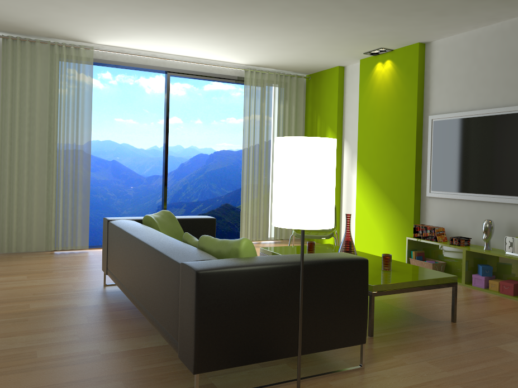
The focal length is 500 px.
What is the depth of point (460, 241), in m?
5.069
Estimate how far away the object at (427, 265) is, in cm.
548.4
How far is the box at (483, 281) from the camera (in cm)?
483.2
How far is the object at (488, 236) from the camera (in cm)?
484.0
